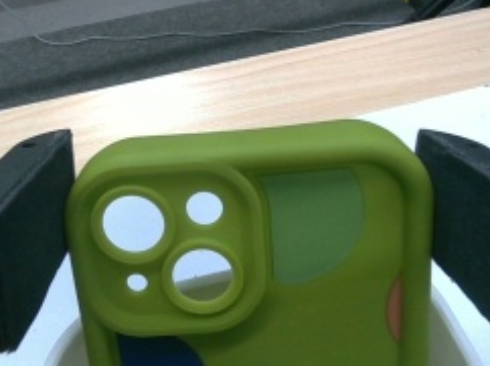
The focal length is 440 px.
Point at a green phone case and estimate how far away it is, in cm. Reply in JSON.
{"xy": [296, 203], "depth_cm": 8.5}
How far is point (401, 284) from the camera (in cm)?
8.7
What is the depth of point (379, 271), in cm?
8.6
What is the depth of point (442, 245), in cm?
8.7
